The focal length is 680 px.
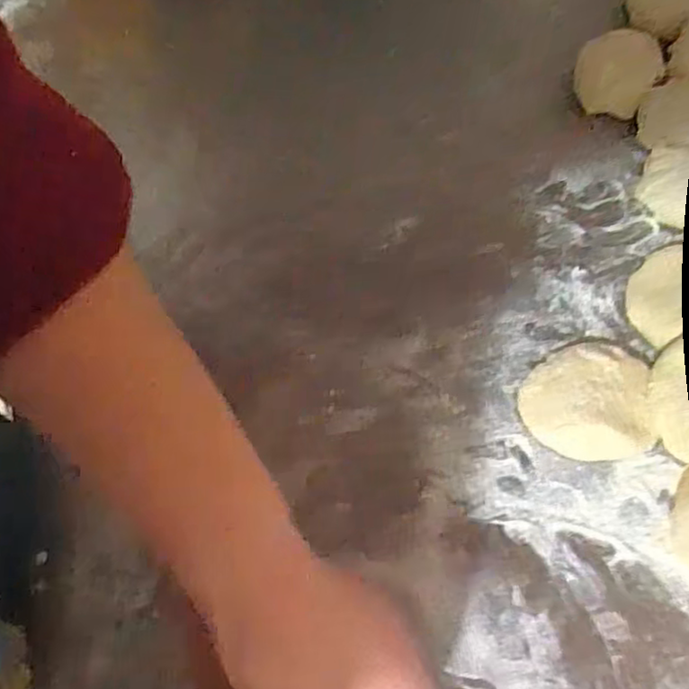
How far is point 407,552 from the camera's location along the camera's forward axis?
1.178ft

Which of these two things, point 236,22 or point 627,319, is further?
point 236,22

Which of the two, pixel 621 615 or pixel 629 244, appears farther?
pixel 629 244

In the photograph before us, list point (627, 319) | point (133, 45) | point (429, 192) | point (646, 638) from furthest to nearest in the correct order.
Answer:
point (133, 45)
point (429, 192)
point (627, 319)
point (646, 638)

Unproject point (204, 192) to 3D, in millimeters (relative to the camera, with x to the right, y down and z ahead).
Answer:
(-92, -100, 447)

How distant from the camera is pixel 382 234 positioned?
43.6cm

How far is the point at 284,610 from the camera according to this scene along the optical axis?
255 mm

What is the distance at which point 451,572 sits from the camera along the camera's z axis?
1.159 feet

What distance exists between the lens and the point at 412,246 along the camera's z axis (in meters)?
0.431

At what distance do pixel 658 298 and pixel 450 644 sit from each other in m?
0.225

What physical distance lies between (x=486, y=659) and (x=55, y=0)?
519mm

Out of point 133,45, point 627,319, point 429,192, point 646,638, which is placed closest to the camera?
point 646,638

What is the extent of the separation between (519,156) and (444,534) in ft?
0.799

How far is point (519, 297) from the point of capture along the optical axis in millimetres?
410

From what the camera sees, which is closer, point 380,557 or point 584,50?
point 380,557

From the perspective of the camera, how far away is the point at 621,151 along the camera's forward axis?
17.10 inches

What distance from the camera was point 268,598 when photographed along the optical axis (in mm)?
254

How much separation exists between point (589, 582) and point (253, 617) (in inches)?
7.38

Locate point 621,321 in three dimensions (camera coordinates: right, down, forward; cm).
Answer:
(16.2, -1.3, 39.8)

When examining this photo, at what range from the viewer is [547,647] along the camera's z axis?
33.8cm

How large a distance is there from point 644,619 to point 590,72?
1.075 feet

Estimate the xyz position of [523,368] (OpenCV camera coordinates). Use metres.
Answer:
(0.103, 0.014, 0.393)

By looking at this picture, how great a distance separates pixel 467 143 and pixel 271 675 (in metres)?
0.341
